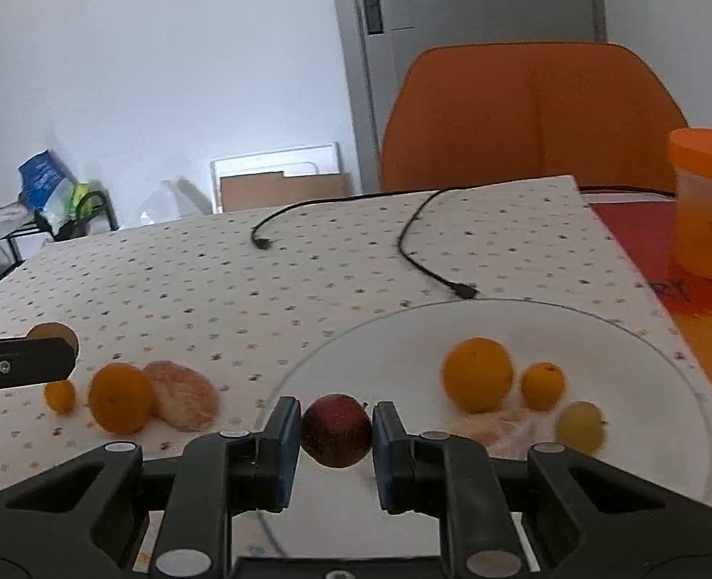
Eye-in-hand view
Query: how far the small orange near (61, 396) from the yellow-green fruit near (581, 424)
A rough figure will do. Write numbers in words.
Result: thirty-three centimetres
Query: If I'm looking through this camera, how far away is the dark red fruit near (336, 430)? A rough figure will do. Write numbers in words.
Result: thirteen centimetres
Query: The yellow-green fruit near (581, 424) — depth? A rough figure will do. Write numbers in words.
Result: twenty-three centimetres
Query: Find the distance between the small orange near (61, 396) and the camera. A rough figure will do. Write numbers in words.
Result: thirty-two centimetres
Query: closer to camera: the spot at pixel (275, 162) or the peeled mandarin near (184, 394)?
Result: the peeled mandarin near (184, 394)
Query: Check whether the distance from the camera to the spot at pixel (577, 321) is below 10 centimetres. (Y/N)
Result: N
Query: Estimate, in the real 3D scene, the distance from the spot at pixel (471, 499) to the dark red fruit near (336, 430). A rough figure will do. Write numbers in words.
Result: six centimetres
